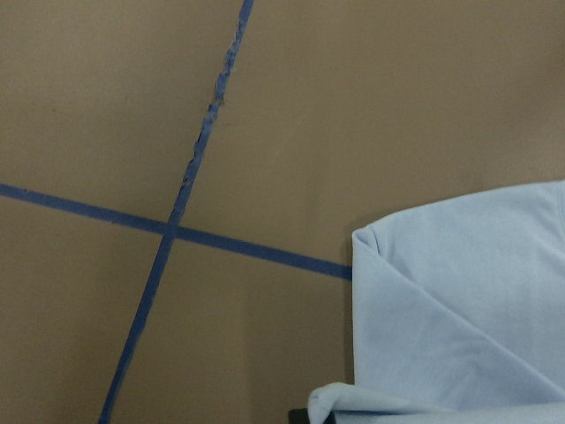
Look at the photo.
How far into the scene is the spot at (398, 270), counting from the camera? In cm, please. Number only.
29.3
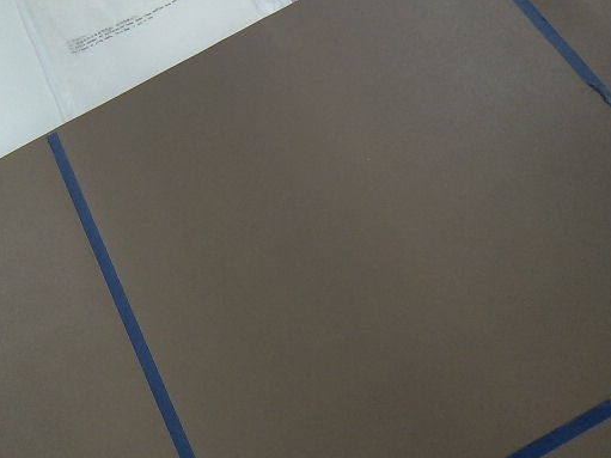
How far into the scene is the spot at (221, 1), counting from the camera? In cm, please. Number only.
60.6
